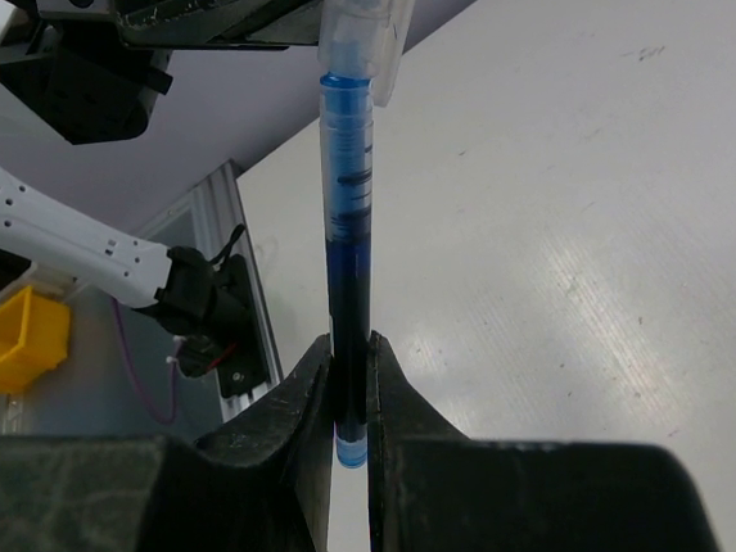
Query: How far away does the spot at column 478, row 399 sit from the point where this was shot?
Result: 0.472 metres.
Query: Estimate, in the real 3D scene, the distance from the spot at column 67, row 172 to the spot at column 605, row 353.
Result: 0.762 metres.
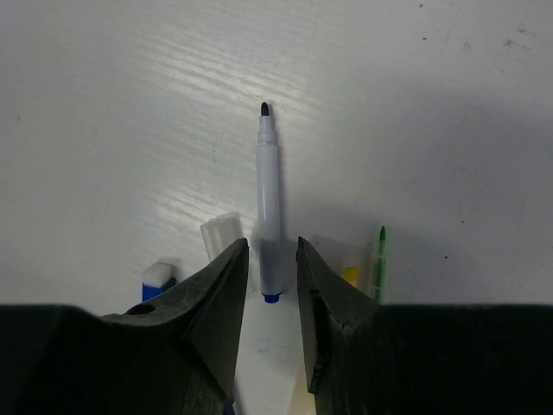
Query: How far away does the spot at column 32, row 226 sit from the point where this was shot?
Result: 0.176 metres.
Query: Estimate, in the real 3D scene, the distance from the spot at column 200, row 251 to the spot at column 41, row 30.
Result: 0.123 metres.
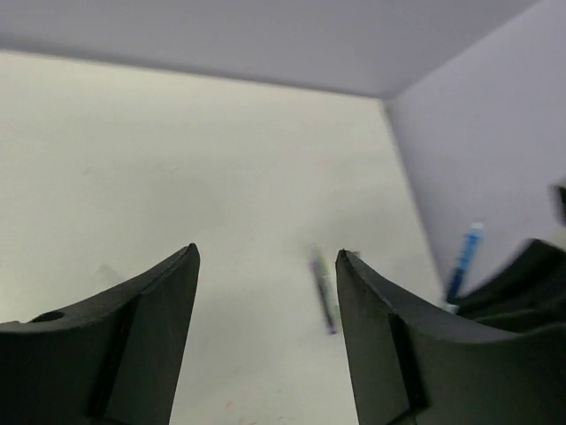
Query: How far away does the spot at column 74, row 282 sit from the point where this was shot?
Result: 0.361 metres.
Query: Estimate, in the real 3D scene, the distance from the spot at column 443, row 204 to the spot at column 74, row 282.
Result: 0.688 metres.
